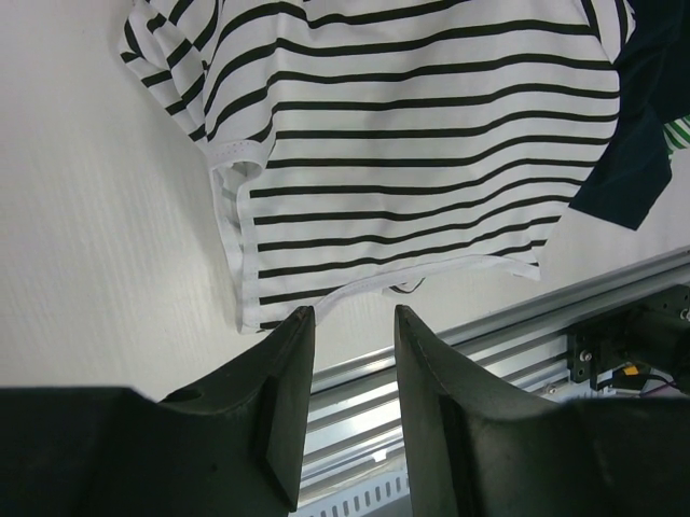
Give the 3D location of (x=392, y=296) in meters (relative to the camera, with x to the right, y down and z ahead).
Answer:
(0.036, 0.032, 0.358)

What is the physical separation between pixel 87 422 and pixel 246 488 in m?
0.041

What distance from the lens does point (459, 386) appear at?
7.7cm

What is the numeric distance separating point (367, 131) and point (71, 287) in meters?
0.213

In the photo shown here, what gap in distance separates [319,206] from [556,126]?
169mm

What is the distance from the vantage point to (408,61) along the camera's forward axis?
258 mm

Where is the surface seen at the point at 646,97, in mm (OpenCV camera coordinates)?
(243, -133, 342)

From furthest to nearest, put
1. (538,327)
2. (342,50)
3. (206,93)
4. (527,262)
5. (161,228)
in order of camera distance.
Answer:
1. (538,327)
2. (527,262)
3. (161,228)
4. (342,50)
5. (206,93)

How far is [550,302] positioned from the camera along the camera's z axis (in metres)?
0.439

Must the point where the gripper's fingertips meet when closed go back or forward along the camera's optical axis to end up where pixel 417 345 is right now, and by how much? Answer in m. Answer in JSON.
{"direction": "back", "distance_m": 0.045}

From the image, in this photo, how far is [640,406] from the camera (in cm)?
3.3

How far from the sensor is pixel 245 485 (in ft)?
0.215

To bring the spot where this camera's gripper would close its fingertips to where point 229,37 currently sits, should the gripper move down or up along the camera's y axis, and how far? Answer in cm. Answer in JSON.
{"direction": "up", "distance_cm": 13.3}

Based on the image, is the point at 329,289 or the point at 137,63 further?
the point at 329,289

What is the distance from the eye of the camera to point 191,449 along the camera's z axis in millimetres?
48

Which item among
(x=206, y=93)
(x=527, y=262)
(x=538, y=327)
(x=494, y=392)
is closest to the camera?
(x=494, y=392)

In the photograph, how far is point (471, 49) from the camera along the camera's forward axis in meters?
0.243

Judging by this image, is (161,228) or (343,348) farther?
(343,348)

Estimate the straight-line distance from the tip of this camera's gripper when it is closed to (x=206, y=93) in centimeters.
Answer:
15.3

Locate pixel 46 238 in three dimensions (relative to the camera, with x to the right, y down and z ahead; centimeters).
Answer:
(-18.4, -1.3, 25.2)

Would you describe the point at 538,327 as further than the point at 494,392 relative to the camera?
Yes

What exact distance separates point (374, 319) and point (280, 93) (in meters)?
0.192

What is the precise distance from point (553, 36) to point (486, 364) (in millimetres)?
295

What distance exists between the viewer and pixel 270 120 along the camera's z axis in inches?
8.72

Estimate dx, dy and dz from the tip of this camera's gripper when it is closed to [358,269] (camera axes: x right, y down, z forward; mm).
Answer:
(5, -11, 160)

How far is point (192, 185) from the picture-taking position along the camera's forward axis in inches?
10.90

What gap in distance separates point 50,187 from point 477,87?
0.860ft
